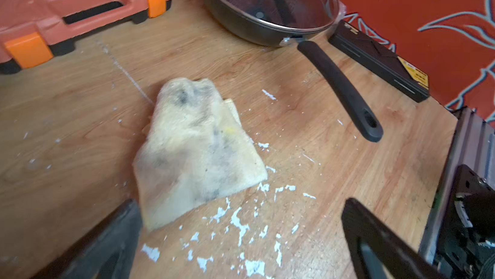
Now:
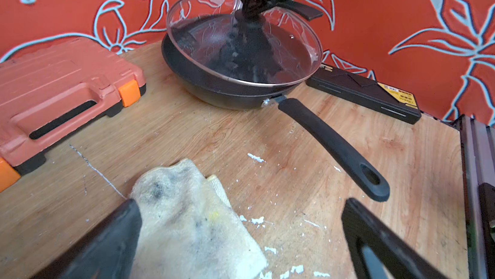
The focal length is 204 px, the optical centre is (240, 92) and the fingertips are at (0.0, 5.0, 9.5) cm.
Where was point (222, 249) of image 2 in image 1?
[233, 157]
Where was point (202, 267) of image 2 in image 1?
[216, 165]
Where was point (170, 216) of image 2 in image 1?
[193, 120]
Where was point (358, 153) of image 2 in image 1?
[363, 101]
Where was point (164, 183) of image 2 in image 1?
[188, 92]
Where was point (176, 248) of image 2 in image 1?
[198, 145]
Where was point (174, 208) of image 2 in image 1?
[196, 115]
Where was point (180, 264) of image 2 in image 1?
[200, 157]
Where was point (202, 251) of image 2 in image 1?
[217, 153]
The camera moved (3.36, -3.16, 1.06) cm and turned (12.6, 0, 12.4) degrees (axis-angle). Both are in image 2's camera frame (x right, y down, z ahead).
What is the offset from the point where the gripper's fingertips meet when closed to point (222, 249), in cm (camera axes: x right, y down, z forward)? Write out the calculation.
Same point in image 1: (233, 157)
Lens distortion: small, but non-square pixels can throw off triangulation
Estimated depth ≈ 22.2 cm
Right of the camera ≈ -2.0 cm
Down from the camera ≈ 16.1 cm
Offset = (right, down, depth) - fingertips = (-2.0, 16.1, 22.2) - (0.0, 5.0, 9.5) = (-2.0, 11.1, 12.7) cm
Would closing now pinch that exact spot? no
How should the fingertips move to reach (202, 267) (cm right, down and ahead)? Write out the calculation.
Same point in image 1: (216, 165)
Lens distortion: small, but non-square pixels can throw off triangulation
Estimated depth ≈ 20.2 cm
Right of the camera ≈ -3.9 cm
Down from the camera ≈ 16.3 cm
Offset = (right, down, depth) - fingertips = (-3.9, 16.3, 20.2) - (0.0, 5.0, 9.5) = (-3.9, 11.3, 10.7) cm
Would closing now pinch that exact spot? no
